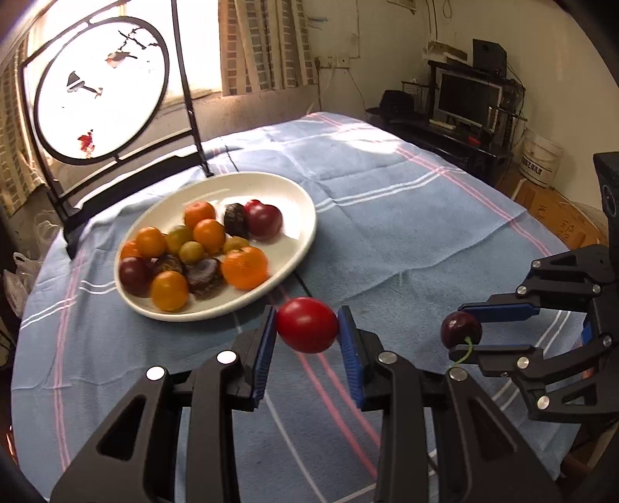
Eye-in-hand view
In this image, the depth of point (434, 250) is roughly 24.4 centimeters.
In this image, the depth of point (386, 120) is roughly 110.8 centimeters.
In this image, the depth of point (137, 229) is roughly 27.1 centimeters.
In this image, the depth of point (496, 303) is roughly 11.3 centimeters.
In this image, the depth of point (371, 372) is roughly 7.4 centimeters.
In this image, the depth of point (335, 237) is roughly 27.1 centimeters.
